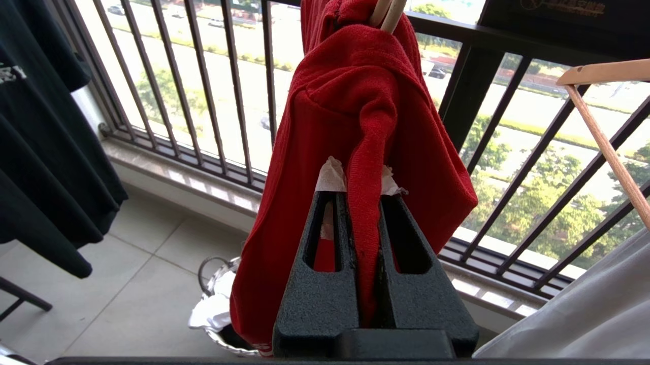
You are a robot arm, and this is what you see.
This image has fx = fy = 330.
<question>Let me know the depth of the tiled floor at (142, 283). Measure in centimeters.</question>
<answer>The camera is 141.0 cm from the tiled floor at (142, 283).</answer>
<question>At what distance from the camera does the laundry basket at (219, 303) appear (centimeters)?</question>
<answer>About 100.5 cm.</answer>
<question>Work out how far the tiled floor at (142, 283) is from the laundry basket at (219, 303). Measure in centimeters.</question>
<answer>roughly 60.8 cm</answer>
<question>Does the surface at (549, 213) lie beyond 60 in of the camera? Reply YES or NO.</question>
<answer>NO</answer>
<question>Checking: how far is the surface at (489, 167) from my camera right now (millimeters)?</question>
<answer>About 829 mm.</answer>
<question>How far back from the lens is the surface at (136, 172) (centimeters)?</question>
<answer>164.6 cm.</answer>
